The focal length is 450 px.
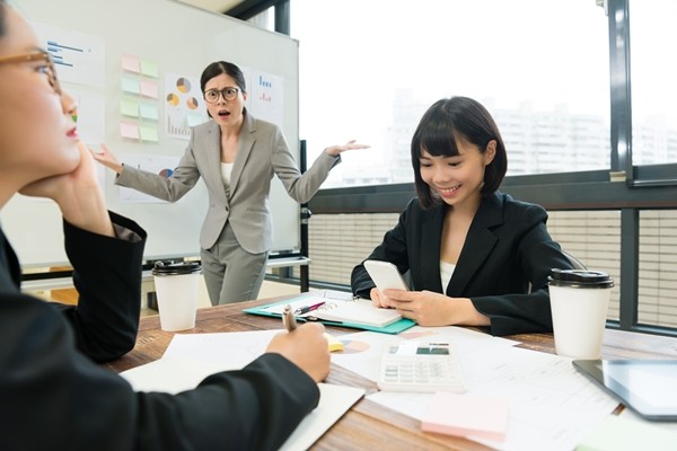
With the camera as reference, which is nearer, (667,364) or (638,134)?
(667,364)

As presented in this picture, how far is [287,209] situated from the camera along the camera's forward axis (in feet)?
9.21

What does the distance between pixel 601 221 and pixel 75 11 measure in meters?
2.41

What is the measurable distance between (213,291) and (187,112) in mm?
923

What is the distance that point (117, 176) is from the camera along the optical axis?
6.46 ft

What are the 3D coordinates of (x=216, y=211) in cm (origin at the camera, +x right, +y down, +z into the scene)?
(-57, -7, 212)

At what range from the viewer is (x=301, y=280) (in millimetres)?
2826

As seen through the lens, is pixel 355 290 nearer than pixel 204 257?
Yes

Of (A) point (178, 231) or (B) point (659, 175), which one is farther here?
(A) point (178, 231)

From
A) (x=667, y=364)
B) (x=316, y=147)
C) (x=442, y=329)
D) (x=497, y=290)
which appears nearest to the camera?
(x=667, y=364)

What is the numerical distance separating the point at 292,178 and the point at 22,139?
166 cm

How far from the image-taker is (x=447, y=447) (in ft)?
1.55

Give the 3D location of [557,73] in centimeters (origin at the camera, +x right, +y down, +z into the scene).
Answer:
(102, -71, 211)

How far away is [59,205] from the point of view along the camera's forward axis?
72cm

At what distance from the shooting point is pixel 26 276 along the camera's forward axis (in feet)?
5.95

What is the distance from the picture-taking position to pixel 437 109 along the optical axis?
1362 millimetres

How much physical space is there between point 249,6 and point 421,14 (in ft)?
5.72

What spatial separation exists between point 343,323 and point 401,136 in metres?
1.92

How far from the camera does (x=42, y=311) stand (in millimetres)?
370

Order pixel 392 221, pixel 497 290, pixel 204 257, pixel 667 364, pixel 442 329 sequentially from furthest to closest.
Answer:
pixel 392 221 → pixel 204 257 → pixel 497 290 → pixel 442 329 → pixel 667 364

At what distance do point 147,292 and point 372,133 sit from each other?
1868 mm

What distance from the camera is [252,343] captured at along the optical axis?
2.86 ft

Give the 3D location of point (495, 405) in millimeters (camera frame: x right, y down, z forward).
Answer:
(190, 218, 548)
